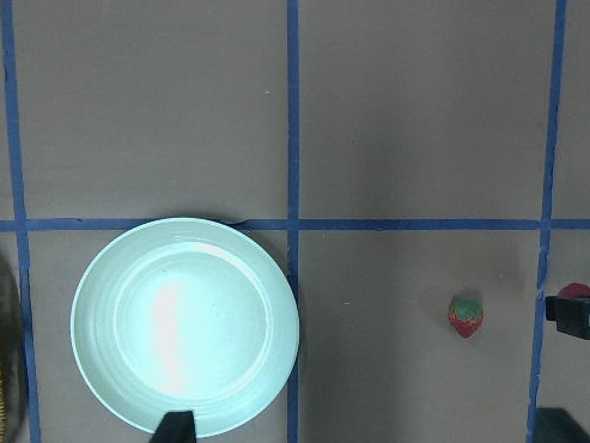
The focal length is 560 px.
Input: Suppose the lens faces north horizontally: is the strawberry located at [466, 311] more to the east or west of the image centre?
Output: East.
Input: If the strawberry located at [466, 311] is the target, is a rightward correction in the camera view the wrong move?
Output: No.
